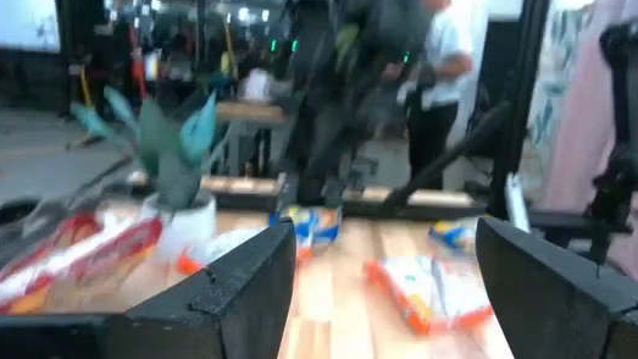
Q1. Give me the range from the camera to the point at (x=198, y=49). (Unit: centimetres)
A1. About 401.6 centimetres.

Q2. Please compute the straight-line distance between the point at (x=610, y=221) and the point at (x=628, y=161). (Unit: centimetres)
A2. About 15.1 centimetres.

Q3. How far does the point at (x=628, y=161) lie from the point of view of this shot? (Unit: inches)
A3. About 28.6 inches.

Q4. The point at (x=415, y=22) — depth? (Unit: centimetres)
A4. About 45.9 centimetres.

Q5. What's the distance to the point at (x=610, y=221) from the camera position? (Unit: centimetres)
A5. About 80.6 centimetres.

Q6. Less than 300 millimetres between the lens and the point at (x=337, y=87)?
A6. No.

